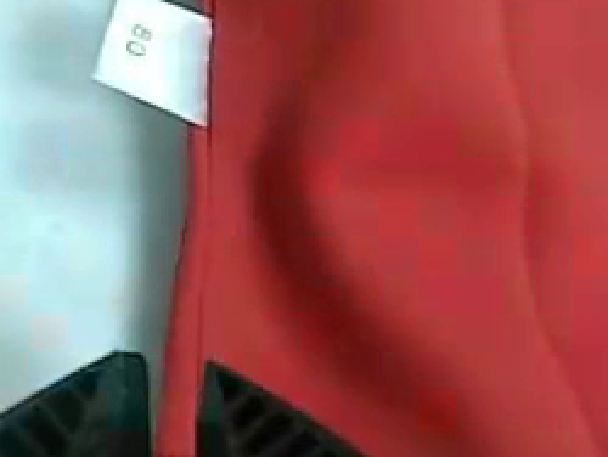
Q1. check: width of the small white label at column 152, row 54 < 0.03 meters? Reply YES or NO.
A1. YES.

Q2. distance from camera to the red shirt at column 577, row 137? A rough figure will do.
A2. Approx. 16 centimeters.

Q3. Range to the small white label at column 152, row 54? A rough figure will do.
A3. Approx. 15 centimeters.

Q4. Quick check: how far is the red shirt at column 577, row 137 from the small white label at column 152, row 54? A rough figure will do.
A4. Approx. 6 centimeters.

